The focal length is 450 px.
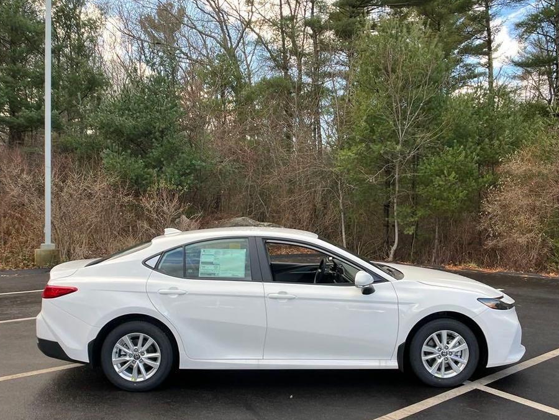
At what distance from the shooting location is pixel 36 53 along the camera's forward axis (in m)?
18.2

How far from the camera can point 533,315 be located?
6.80 m

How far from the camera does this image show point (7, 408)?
12.3 ft

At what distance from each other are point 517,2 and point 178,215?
21.1 m

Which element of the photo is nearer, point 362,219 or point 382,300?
point 382,300

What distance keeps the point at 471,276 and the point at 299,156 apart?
8.10 meters

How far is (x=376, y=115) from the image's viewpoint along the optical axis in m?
13.2

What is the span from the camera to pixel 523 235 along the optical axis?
1113 centimetres

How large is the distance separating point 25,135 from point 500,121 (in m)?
17.7

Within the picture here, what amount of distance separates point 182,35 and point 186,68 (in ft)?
15.1

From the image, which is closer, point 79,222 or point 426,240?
point 79,222

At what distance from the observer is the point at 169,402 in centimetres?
390

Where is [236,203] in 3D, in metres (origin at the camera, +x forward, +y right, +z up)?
(18.31, -1.75, 0.27)

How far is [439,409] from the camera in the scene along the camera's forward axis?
3760 millimetres

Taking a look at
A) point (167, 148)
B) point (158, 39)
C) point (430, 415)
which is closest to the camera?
point (430, 415)

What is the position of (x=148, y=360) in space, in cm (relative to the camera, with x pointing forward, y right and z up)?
(409, -121, -138)

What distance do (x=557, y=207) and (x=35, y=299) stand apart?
11.6 metres

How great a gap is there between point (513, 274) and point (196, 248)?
915cm

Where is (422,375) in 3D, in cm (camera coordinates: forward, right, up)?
(416, 134, -155)

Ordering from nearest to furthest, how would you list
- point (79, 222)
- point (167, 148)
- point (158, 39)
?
point (79, 222), point (167, 148), point (158, 39)

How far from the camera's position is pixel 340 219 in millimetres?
16879

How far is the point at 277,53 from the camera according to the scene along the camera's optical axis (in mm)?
23398
